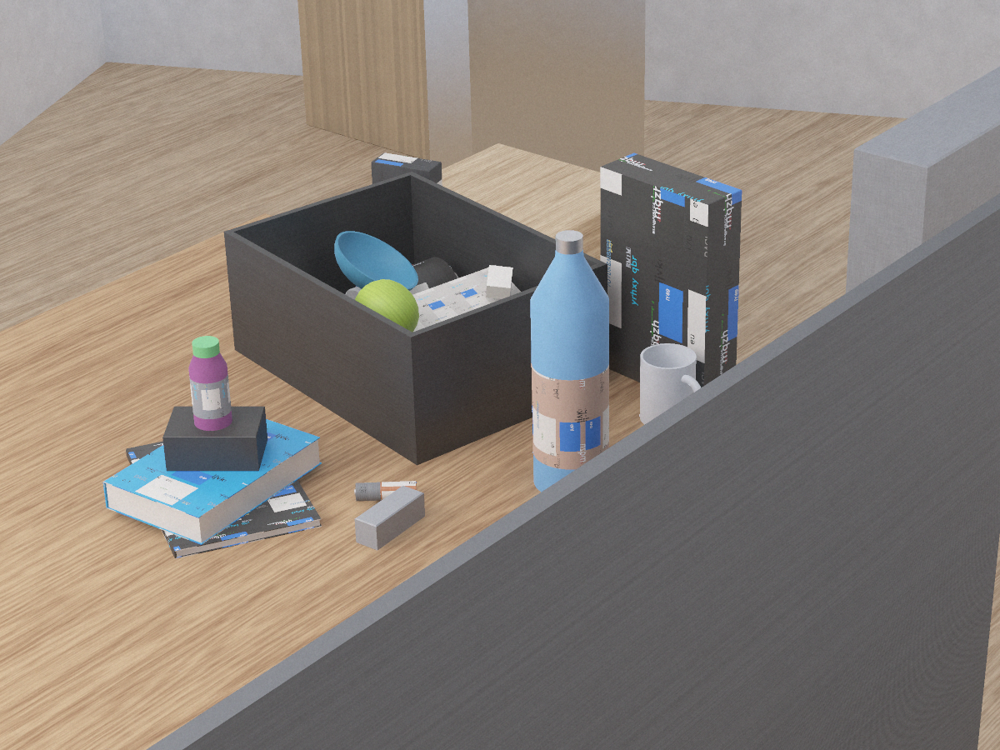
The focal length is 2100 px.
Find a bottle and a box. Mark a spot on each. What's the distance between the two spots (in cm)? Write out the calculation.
Bottle: at (568, 364), depth ~ 232.9 cm
Box: at (217, 445), depth ~ 237.9 cm
Gap in the image plane ~ 40.7 cm
Depth gap = 237.9 - 232.9 = 5.0 cm
Straight-line distance = sqrt(gap in the image plane**2 + depth gap**2) = sqrt(40.7**2 + 5.0**2) = 41.0 cm
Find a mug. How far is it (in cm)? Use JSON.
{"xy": [665, 378], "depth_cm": 251.5}
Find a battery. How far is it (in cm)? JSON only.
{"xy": [379, 489], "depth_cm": 240.7}
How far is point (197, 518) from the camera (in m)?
2.312
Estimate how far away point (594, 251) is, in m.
4.115
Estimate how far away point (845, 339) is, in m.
2.058
